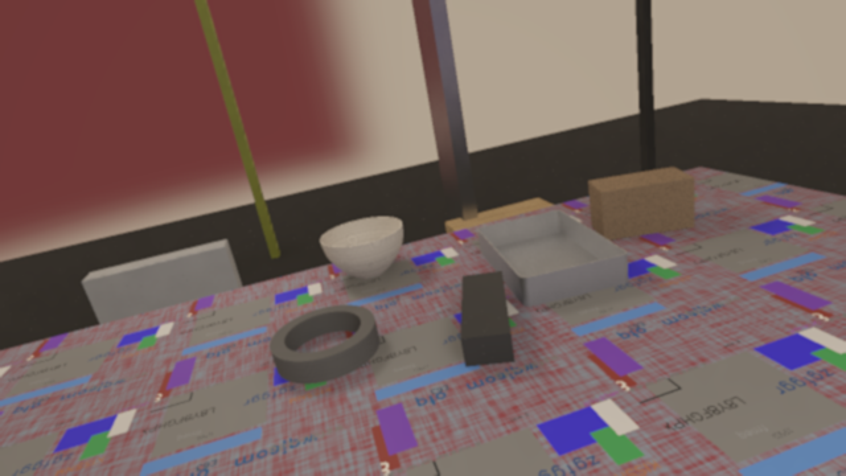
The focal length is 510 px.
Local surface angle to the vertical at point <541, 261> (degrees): 90 deg
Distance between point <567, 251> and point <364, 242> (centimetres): 27.5 cm
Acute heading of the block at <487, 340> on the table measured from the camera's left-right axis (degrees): 85 deg
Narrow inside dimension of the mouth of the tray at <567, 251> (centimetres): 11.3 cm
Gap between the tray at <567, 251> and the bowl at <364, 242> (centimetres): 9.7 cm
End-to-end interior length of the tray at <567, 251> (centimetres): 17.3 cm
